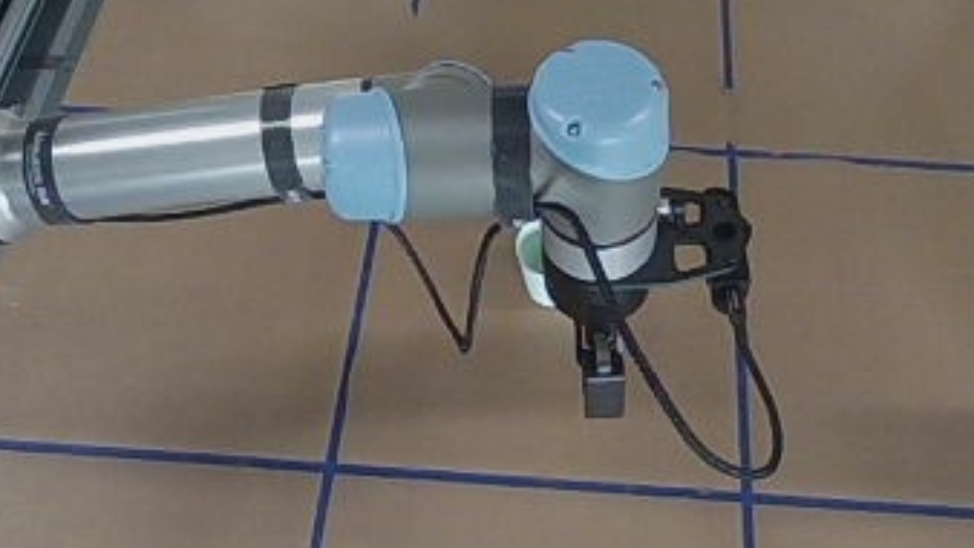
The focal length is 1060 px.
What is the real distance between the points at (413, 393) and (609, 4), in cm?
57.8
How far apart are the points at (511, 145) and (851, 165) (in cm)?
75.0
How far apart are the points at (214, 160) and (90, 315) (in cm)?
50.0
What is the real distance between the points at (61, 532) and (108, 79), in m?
0.550
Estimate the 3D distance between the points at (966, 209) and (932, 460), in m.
0.303
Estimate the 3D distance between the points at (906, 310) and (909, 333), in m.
0.027
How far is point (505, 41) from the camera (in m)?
1.331
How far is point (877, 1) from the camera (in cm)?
137.8
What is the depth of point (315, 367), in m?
1.080
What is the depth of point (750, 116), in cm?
126.6
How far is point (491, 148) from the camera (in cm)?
58.0
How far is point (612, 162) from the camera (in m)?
0.569
